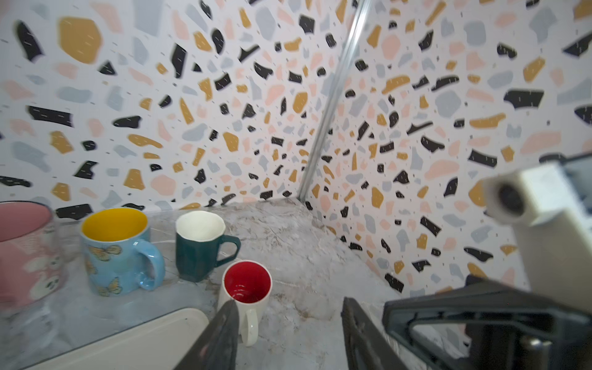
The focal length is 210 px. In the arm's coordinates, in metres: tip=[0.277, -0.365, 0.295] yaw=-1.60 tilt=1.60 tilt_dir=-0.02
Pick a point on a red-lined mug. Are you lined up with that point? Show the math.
Red-lined mug: pixel (247, 285)
Going straight down, the gripper lands: below the image
Offset right in the image ≈ -0.014 m
Offset up in the image ≈ 0.225 m
Image right, in the arm's axes = (cos(yaw), sin(yaw)) = (cos(-1.60), sin(-1.60)) = (-0.029, -1.000)
Image up, in the arm's axes = (-sin(yaw), cos(yaw)) = (1.000, -0.029)
Move = offset right · image right + offset up · image up = -0.014 · (-0.029, -1.000) + 0.225 · (1.000, -0.029) = (0.225, 0.007) m
Target = tip + move = (0.277, -0.365) + (0.225, 0.007) = (0.502, -0.358) m
Length of the move = √(0.225² + 0.007²) = 0.225 m
Lined up (within 0.02 m)? 0.225 ≥ 0.02, so no
